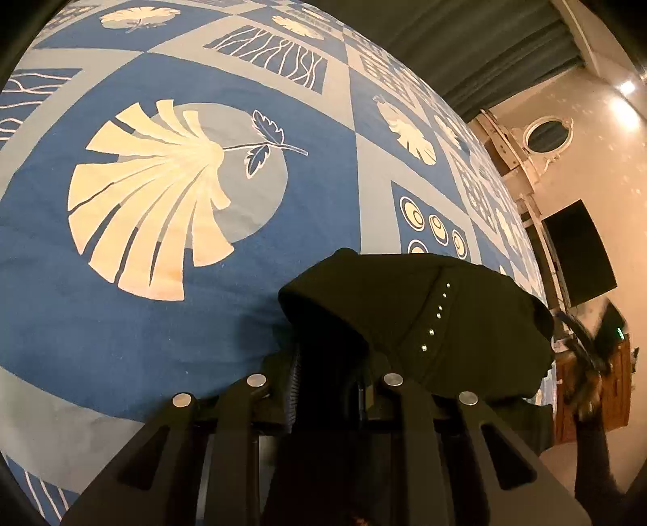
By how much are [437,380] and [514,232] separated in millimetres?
785

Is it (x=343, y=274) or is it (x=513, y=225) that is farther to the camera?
(x=513, y=225)

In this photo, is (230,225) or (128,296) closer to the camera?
(128,296)

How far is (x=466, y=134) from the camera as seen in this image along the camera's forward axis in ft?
2.870

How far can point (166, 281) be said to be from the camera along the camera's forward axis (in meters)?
0.087

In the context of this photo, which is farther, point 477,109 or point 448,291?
point 477,109

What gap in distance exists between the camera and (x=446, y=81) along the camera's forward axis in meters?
1.904

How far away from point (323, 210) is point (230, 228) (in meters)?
0.062

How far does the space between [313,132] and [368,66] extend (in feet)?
1.403

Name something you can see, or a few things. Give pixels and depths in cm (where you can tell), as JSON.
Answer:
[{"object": "bedspread", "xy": [162, 182], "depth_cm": 9.7}, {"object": "oval mirror", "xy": [546, 134]}, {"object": "television", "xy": [582, 251]}, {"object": "pants", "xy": [425, 308], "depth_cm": 15.4}]

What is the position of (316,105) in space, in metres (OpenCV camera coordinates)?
(-0.007, -0.161, 0.202)

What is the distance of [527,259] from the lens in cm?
66.3

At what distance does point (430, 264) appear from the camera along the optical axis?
0.183m

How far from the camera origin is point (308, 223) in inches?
5.58

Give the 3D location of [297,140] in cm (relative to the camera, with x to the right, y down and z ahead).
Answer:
(-2.0, -9.6, 16.4)

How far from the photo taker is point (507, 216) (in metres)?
0.644

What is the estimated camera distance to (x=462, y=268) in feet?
0.714

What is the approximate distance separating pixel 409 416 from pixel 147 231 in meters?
0.121
